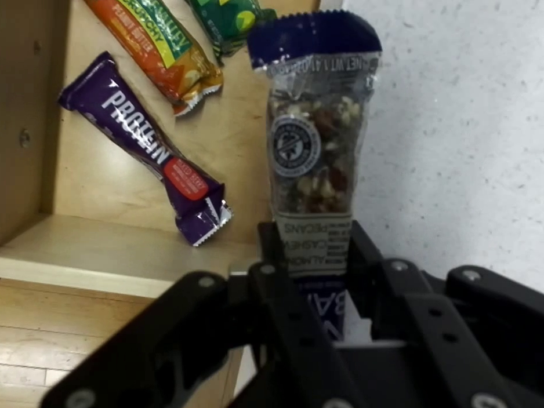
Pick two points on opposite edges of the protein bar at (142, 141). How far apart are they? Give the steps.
True span ≈ 14.8 cm
Opposite edges: (80, 74), (221, 227)
Apparent span = √((221 − 80)² + (227 − 74)²) = 208 px
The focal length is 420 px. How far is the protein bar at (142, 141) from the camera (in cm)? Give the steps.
Depth = focal length × true span / apparent span = 420 × 14.8 / 208 = 29.9 cm
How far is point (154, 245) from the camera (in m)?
0.31
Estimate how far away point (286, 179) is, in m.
0.14
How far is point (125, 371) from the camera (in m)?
0.09
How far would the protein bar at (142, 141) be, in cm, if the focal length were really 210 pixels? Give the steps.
Depth = focal length × true span / apparent span = 210 × 14.8 / 208 = 14.9 cm
